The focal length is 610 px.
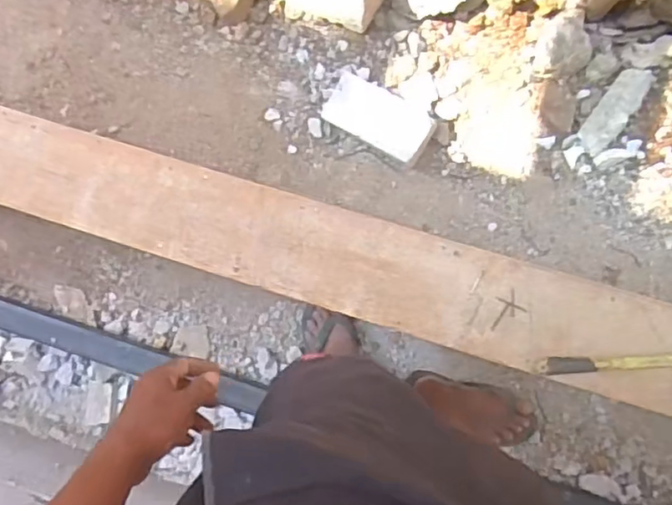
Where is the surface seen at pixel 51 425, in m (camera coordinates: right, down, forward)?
(-0.585, 0.355, 1.245)

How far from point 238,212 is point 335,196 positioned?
0.689ft

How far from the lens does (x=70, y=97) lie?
3.878 ft

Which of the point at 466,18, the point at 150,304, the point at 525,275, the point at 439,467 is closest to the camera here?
the point at 439,467

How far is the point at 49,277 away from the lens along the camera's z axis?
123.5 centimetres

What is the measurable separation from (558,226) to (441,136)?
0.270 metres

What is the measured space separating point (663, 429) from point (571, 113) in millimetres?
594

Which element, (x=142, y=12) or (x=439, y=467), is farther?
(x=142, y=12)

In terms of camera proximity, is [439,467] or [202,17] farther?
[202,17]

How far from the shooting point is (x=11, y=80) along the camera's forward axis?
3.904 feet

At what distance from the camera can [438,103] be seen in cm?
111.0

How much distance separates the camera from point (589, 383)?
0.989 m

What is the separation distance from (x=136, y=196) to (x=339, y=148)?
0.384m

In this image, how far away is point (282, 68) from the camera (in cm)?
114.9

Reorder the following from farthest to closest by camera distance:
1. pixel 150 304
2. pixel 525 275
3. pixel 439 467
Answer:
pixel 150 304 → pixel 525 275 → pixel 439 467

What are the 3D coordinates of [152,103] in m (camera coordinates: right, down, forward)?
(-0.356, -0.289, 1.175)

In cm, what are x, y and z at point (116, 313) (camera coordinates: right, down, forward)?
(-44.4, 12.4, 122.6)

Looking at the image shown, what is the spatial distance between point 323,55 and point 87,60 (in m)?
0.458

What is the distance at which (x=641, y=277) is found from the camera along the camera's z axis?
1089 millimetres

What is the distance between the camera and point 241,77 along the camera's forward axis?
114.8 centimetres

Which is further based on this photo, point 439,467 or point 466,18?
point 466,18

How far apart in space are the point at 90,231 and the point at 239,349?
36.8cm

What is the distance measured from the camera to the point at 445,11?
104.4cm
